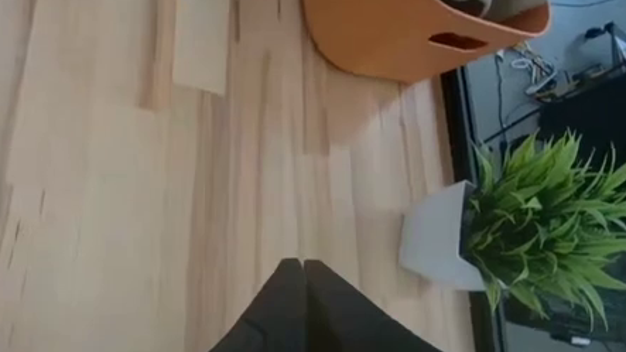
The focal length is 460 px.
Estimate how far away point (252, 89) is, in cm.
35.9
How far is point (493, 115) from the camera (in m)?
2.15
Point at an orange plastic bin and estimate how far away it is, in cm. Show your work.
Position in the image: (390, 34)
Edges: (304, 2), (527, 38)
Size in the image = √((527 − 304)² + (38 − 2)²) = 226 px
True size ≈ 18.1 cm
Depth = focal length × true size / size in the image = 460 × 18.1 / 226 = 36.8 cm
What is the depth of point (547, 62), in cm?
256.1
